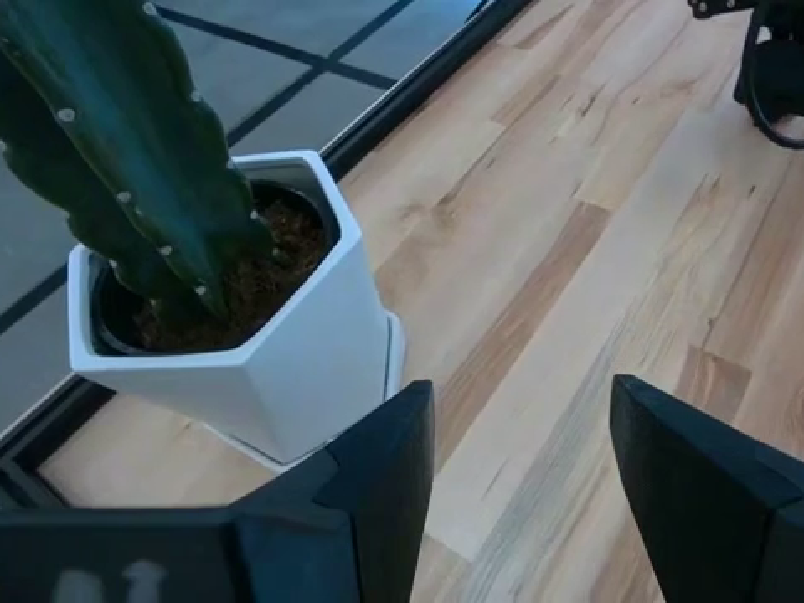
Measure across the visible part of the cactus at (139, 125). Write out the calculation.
True size ≈ 4.2 cm
Edge pixels: (89, 163), (193, 85)
Size in pixels = √((193 - 89)² + (163 - 85)²) = 130 px
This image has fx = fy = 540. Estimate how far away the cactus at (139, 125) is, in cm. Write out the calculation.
Depth = focal length × true size / size in pixels = 540 × 4.2 / 130 = 17.4 cm
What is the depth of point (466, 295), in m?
0.396
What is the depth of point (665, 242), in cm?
40.7
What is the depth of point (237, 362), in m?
0.211
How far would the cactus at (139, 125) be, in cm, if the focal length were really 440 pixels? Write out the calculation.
Depth = focal length × true size / size in pixels = 440 × 4.2 / 130 = 14.2 cm
